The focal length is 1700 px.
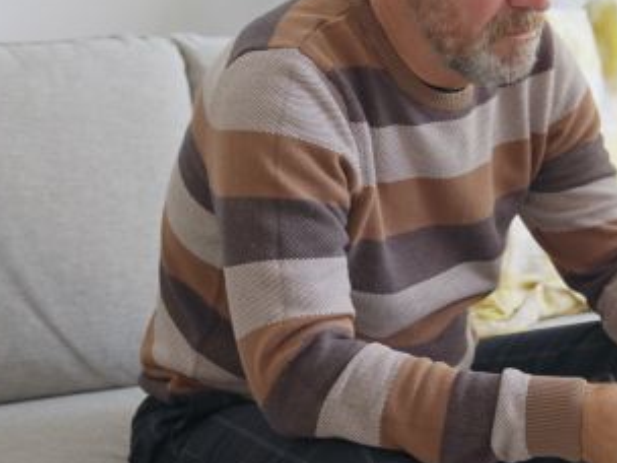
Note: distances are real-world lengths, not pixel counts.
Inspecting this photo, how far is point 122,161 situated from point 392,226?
0.57 meters

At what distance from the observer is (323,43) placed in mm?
1678

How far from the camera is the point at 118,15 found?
285 centimetres

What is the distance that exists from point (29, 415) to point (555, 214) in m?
0.68

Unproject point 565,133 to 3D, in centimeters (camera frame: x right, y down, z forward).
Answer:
(28, -11, 187)

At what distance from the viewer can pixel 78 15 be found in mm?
2819

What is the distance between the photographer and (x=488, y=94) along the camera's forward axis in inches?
70.9

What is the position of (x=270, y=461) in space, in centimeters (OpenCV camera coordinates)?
(-4, 22, 162)

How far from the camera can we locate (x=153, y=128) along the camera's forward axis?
225cm

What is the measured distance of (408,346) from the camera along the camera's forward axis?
5.86ft

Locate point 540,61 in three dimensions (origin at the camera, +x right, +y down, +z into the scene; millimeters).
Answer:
(255, -186, 1854)

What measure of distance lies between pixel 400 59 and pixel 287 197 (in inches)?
9.0

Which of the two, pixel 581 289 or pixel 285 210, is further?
pixel 581 289

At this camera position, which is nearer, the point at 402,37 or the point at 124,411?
the point at 402,37

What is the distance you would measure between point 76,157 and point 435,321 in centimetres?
60

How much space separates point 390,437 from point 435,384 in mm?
67

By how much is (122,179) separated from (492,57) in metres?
0.68

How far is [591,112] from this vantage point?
1.91 metres

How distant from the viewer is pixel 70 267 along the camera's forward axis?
2.14 m

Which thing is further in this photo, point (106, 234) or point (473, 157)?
point (106, 234)

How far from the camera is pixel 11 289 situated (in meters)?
2.11
